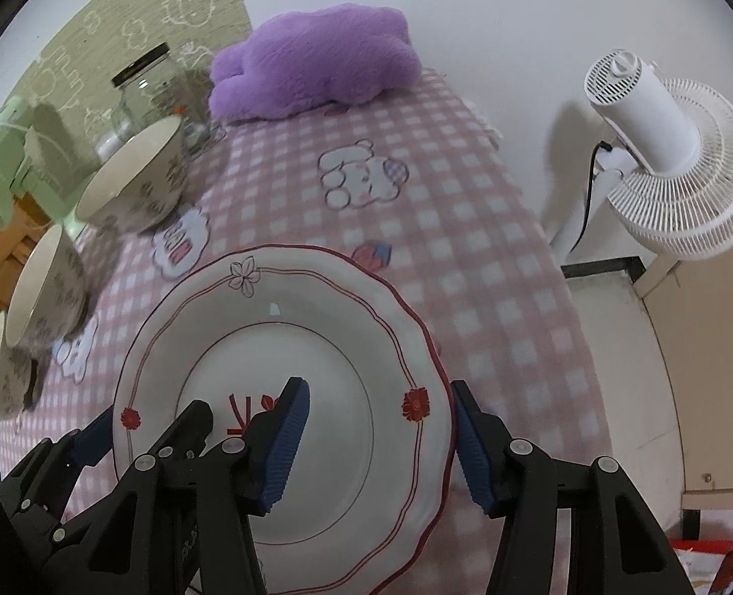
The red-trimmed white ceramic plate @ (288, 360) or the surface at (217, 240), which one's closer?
The red-trimmed white ceramic plate @ (288, 360)
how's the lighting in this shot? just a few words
dim and soft, a bit muted
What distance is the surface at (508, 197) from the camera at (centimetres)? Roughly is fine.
~19 centimetres
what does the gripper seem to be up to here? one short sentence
it seems to be reaching for or handling the white plate on the table.
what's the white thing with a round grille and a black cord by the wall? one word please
fan
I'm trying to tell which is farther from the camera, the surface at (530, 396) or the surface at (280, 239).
The surface at (280, 239)
